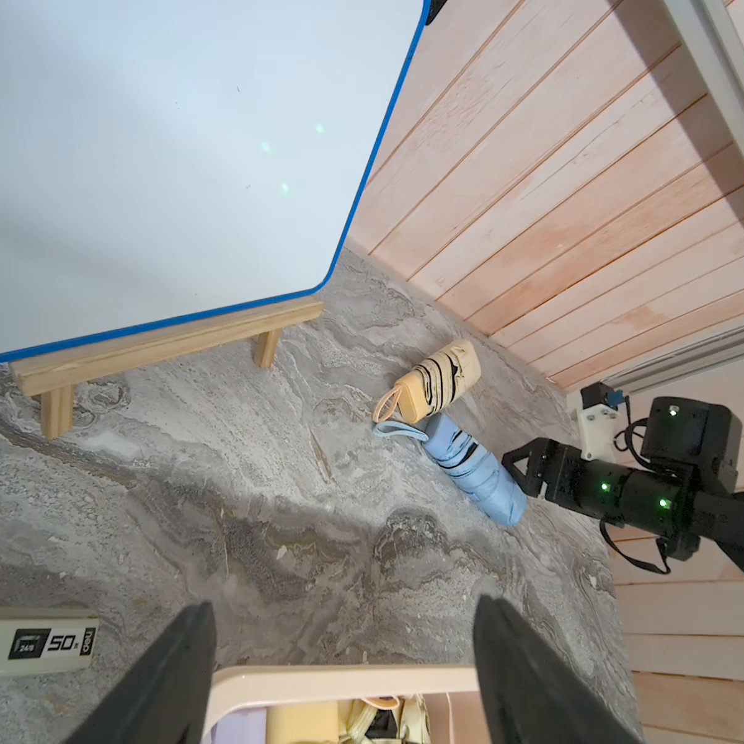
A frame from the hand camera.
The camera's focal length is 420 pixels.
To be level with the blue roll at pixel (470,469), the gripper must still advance 0.33 m.
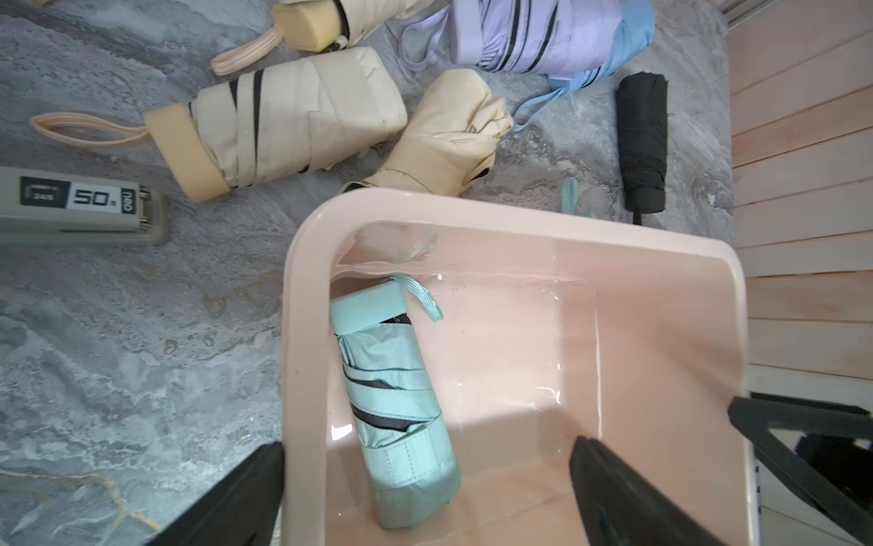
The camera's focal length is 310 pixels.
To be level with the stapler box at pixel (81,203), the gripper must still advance 0.09 m.
